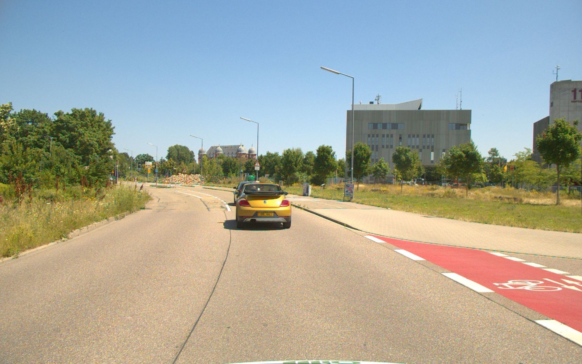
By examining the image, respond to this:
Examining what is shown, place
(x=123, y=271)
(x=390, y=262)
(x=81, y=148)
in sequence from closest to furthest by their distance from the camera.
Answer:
(x=123, y=271) → (x=390, y=262) → (x=81, y=148)

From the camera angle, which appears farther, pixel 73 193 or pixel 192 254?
pixel 73 193

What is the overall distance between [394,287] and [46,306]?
4.76 m

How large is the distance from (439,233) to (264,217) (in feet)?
17.4

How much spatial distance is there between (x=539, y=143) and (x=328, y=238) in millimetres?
27153

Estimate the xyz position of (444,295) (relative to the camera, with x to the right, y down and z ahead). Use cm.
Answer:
(205, 153, 674)

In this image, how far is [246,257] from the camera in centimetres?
1023

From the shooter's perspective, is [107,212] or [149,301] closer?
[149,301]

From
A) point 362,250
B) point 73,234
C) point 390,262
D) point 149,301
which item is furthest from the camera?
point 73,234

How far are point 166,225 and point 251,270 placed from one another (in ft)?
30.7

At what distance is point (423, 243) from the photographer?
1269cm

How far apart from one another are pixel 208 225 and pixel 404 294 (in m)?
11.2

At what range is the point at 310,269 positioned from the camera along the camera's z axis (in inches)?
345

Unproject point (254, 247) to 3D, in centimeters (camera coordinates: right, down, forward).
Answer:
(-96, 154, 1152)

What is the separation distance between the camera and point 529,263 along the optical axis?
31.1 feet

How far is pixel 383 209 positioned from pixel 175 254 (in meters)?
16.0

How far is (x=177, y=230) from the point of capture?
15.6 meters

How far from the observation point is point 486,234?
14243mm

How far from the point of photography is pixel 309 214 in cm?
2236

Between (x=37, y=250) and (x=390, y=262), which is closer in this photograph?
(x=390, y=262)

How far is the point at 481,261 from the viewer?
9.77 meters

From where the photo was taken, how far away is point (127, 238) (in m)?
13.3

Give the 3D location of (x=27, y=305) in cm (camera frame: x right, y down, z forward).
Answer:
(-333, 150, 607)
